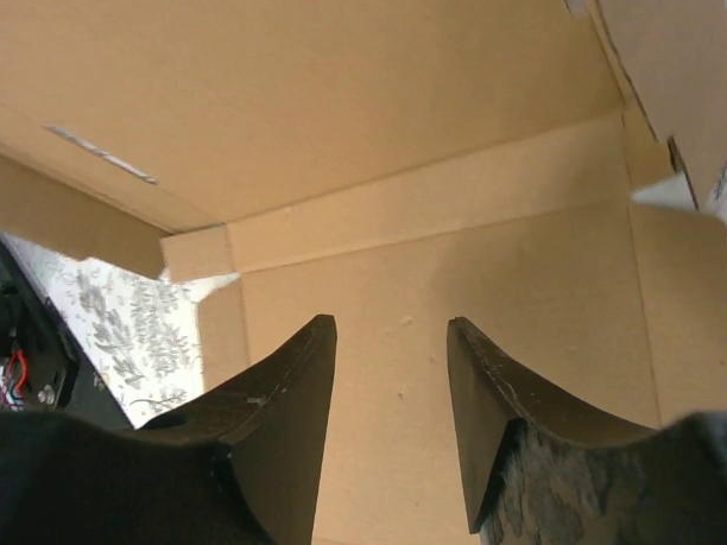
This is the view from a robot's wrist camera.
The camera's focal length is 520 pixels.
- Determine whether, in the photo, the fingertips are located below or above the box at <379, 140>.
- below
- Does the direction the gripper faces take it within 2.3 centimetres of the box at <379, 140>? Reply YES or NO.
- YES
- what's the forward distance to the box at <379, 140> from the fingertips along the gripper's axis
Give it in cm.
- 7.6 centimetres
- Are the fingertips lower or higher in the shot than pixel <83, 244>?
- lower
